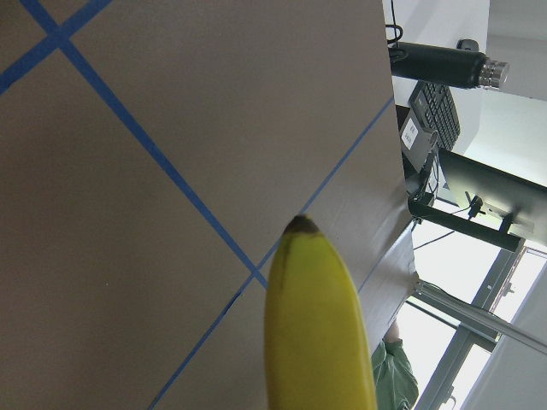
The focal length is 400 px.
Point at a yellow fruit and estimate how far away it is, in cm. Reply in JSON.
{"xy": [316, 349], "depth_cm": 12.1}
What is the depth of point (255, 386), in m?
0.723
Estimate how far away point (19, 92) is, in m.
0.281
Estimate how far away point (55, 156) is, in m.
0.316
